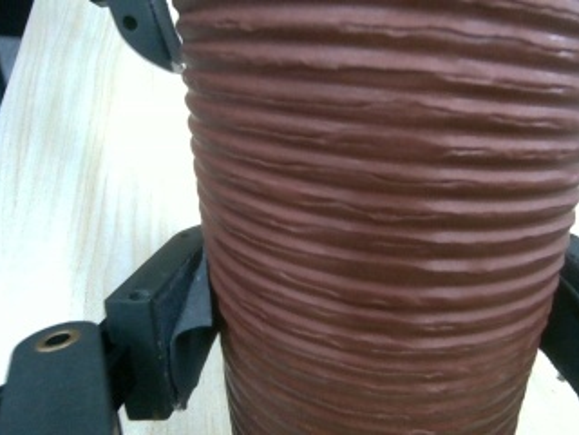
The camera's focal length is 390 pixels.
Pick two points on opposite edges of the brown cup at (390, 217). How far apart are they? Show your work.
Real span: about 5.5 cm
Endpoints: (203, 217), (572, 217)
Span in the image = 572 - 203 = 369 px
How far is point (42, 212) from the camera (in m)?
0.18
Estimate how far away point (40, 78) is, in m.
0.25
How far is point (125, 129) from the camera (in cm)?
23.2
